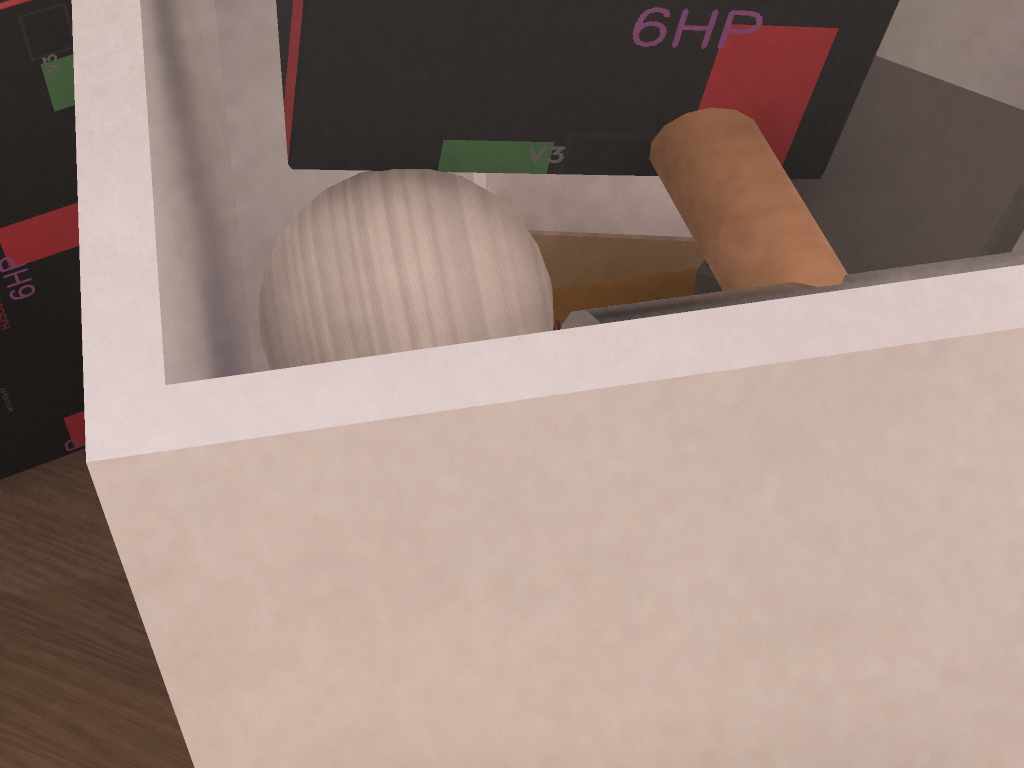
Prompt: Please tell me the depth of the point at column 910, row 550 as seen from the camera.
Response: about 348 millimeters

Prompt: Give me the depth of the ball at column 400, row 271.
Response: about 379 millimeters

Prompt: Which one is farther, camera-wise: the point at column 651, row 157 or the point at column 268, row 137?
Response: the point at column 268, row 137

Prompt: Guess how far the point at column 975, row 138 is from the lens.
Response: about 444 millimeters

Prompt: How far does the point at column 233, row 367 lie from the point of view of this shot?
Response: about 473 millimeters

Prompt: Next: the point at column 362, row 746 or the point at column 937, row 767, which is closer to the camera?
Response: the point at column 362, row 746

